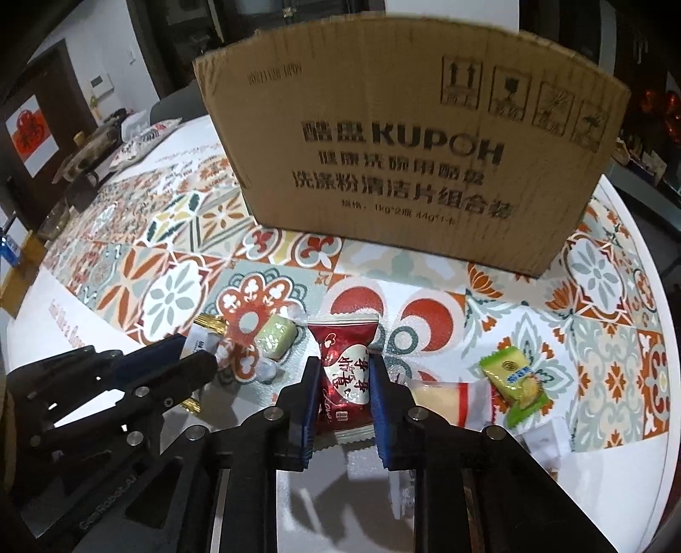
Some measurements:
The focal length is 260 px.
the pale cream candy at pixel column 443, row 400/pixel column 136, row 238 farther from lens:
pixel column 136, row 238
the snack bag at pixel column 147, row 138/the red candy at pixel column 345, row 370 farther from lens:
the snack bag
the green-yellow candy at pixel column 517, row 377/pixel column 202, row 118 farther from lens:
pixel column 202, row 118
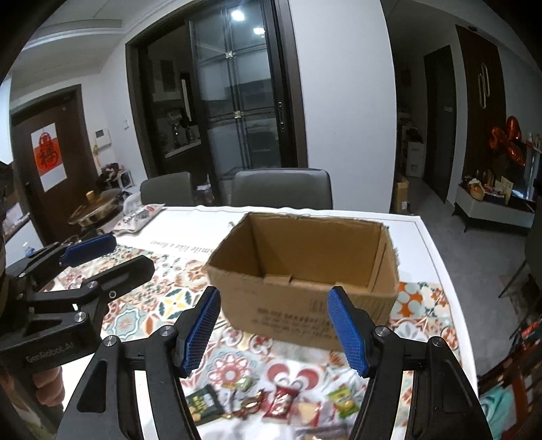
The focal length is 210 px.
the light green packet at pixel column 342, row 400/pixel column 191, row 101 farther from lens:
pixel column 191, row 101
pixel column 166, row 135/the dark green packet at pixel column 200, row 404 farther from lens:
pixel column 166, row 135
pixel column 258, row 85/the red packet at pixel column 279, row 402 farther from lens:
pixel column 258, row 85
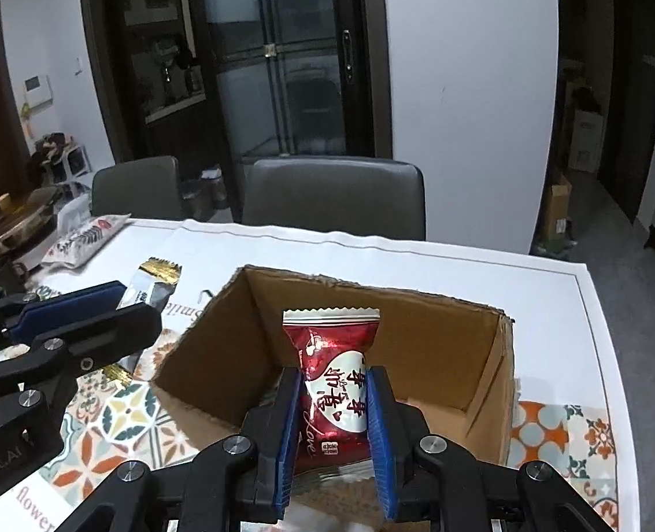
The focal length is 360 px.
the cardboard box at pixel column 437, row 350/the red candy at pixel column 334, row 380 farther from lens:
the cardboard box
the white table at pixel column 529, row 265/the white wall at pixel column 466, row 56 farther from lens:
the white wall
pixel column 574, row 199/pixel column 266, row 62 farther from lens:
pixel column 574, row 199
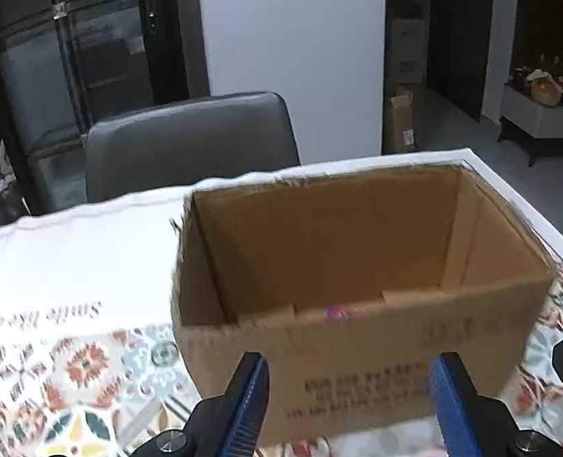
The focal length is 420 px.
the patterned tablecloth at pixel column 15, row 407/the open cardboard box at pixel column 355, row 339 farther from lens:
the patterned tablecloth
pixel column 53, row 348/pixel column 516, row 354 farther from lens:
pixel column 53, row 348
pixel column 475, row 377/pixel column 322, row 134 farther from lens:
pixel column 322, row 134
